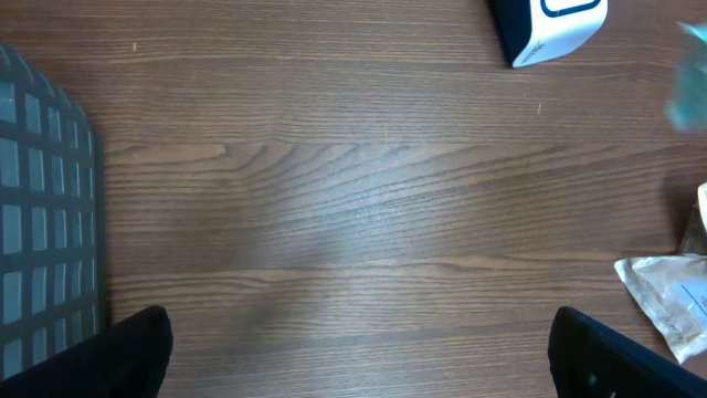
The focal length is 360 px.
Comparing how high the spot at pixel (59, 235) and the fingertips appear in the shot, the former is higher.
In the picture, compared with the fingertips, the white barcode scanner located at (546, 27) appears higher.
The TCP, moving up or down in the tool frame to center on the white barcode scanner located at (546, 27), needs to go 7 cm up.
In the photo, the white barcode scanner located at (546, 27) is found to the right of the gripper.
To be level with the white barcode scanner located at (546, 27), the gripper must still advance 32 cm.
